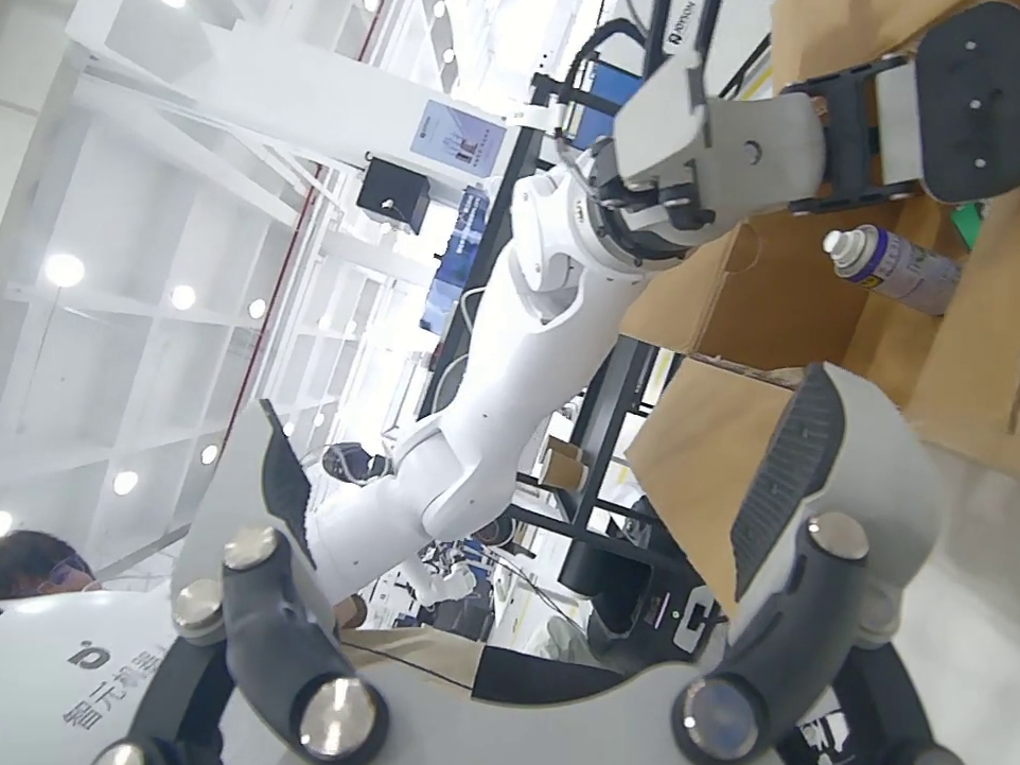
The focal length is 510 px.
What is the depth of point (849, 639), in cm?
6.5
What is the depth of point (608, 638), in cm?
152.5
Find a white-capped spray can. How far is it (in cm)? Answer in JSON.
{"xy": [886, 265], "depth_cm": 38.4}
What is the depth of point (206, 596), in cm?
7.6
